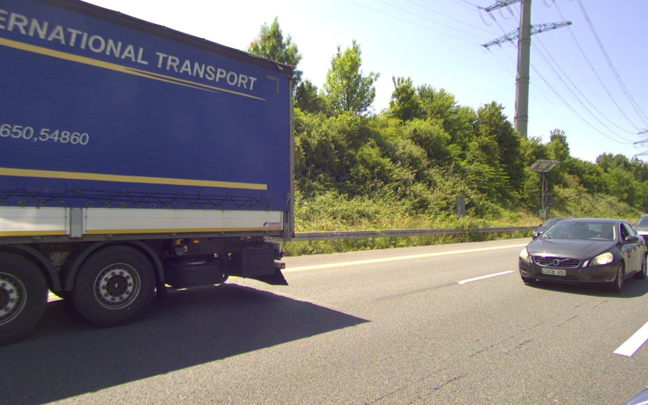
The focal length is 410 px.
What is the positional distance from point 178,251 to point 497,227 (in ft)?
85.4

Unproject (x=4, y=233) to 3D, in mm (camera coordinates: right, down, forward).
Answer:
(-3513, 325, 4279)

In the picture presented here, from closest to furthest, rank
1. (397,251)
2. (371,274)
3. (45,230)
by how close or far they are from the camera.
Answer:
(45,230) → (371,274) → (397,251)

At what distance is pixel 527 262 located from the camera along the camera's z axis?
9148 millimetres

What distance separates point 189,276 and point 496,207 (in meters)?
32.3

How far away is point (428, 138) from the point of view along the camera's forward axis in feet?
119

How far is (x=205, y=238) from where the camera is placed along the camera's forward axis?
6438 millimetres

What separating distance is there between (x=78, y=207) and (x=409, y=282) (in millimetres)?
6594

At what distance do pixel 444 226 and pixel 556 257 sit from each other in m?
14.7

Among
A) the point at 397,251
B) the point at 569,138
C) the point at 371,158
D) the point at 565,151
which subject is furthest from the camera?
the point at 569,138

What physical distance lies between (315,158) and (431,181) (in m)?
11.1

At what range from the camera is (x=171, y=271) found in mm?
5981

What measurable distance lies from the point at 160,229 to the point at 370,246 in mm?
13288

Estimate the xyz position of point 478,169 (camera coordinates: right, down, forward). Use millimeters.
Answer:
(13677, -2768, 37385)

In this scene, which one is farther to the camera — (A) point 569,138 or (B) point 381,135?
(A) point 569,138

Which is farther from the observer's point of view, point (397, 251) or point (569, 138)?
point (569, 138)

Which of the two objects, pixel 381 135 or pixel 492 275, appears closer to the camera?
pixel 492 275

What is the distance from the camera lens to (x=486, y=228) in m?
27.0

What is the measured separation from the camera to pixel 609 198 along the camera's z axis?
2879 inches

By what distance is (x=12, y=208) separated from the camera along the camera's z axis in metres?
4.53

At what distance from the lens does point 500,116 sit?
4744 cm

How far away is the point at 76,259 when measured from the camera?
5.26m

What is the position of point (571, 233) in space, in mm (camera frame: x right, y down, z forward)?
(6193, 767, 10682)
